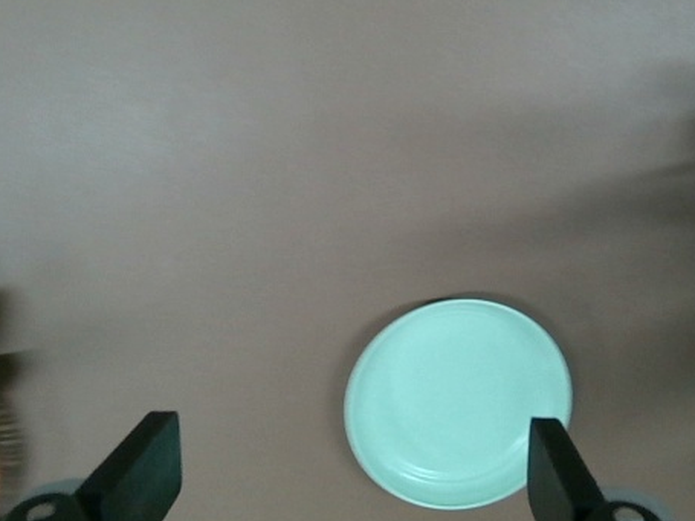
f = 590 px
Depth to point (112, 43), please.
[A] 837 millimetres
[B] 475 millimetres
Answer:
[B] 475 millimetres
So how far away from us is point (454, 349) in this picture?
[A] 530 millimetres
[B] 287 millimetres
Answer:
[A] 530 millimetres
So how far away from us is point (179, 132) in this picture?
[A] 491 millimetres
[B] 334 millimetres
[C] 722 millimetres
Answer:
[A] 491 millimetres
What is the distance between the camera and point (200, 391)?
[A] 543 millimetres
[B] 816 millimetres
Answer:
[A] 543 millimetres
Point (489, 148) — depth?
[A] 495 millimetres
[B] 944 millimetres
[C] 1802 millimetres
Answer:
[A] 495 millimetres
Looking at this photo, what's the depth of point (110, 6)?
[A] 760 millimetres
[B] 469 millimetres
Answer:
[B] 469 millimetres
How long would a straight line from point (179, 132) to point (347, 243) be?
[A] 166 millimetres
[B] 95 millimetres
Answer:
[A] 166 millimetres
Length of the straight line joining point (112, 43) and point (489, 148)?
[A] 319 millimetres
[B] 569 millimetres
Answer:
[A] 319 millimetres
